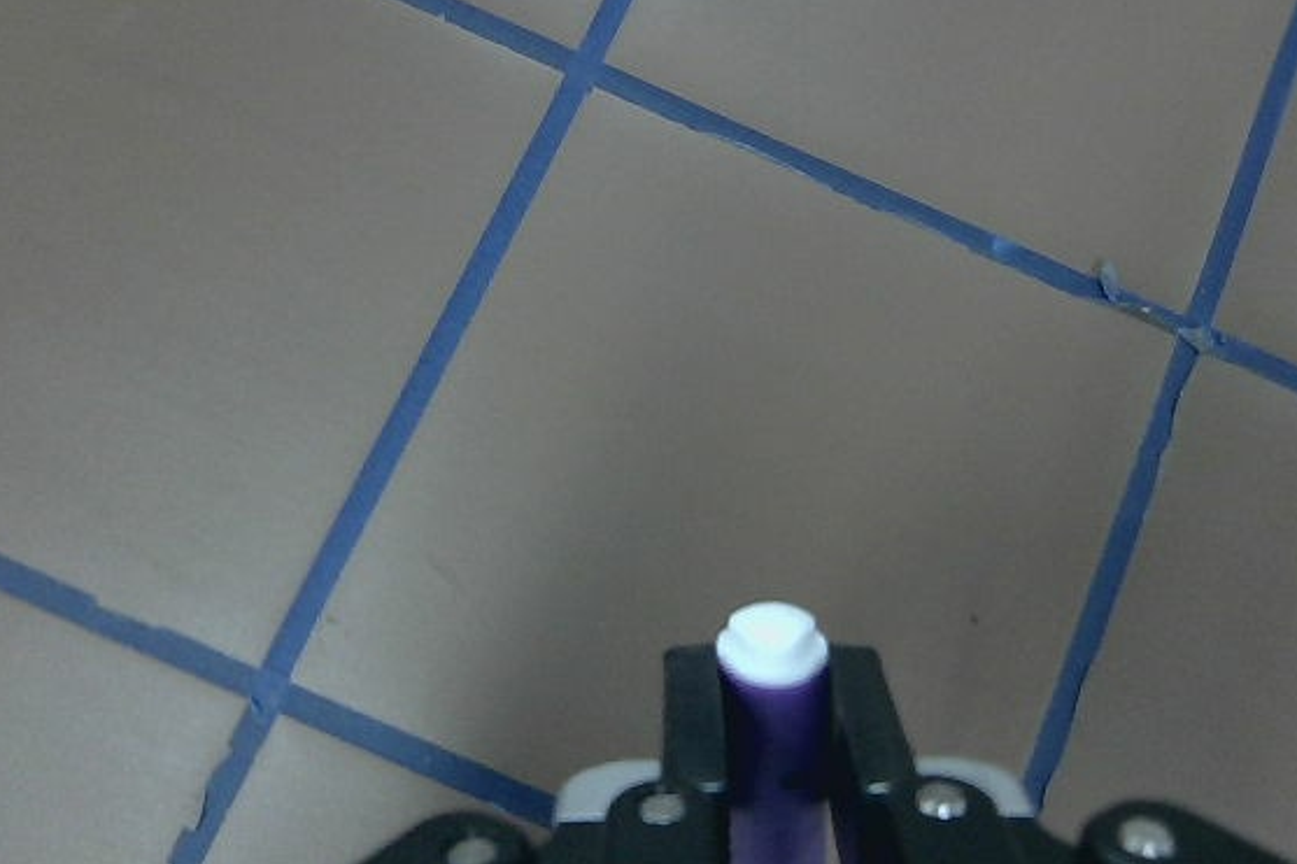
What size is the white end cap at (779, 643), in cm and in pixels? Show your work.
Physical span ~ 1.4 cm
Endpoints: (718, 643), (827, 643)
Span in pixels = 827 - 718 = 109 px
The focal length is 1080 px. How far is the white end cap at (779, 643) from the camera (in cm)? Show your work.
Depth = focal length * physical span / span in pixels = 1080 * 1.4 / 109 = 13.9 cm
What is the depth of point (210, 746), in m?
0.339
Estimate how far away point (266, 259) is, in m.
0.371
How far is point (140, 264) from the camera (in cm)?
36.8
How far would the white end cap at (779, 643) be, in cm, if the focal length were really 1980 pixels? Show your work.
Depth = focal length * physical span / span in pixels = 1980 * 1.4 / 109 = 25.4 cm
